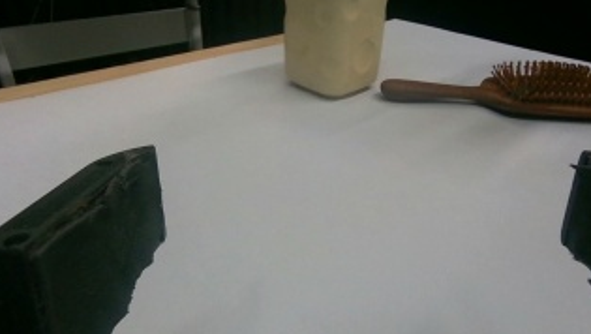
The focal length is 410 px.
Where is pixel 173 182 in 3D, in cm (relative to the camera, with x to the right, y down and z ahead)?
(-8.0, 1.0, 27.8)

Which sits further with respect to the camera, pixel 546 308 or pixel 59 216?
pixel 546 308

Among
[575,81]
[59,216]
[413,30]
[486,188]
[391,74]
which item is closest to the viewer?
[59,216]

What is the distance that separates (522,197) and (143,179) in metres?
0.264

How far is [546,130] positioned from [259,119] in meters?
0.265

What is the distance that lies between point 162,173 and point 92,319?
0.224 meters

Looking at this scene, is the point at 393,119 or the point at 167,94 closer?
the point at 393,119

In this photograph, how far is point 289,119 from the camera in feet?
1.203

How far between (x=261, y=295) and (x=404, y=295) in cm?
7.0

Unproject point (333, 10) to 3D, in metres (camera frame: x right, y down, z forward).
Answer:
(0.034, -0.141, 0.357)

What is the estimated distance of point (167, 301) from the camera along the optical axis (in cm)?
19.7

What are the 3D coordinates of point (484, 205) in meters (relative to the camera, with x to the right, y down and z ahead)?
(0.126, 0.026, 0.264)

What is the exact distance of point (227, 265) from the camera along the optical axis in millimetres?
217

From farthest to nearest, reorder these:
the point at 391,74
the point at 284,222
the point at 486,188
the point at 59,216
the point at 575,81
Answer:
1. the point at 391,74
2. the point at 575,81
3. the point at 486,188
4. the point at 284,222
5. the point at 59,216

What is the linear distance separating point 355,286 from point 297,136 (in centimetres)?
16.1

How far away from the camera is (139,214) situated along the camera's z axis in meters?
0.086

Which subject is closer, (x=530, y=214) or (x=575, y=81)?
(x=530, y=214)

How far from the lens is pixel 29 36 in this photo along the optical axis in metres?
1.518

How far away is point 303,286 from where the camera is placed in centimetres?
20.5

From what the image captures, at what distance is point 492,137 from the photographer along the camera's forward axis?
34.6 centimetres

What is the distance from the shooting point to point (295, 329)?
0.184m

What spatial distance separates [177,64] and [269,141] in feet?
0.719

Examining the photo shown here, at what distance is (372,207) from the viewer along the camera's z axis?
0.851 feet
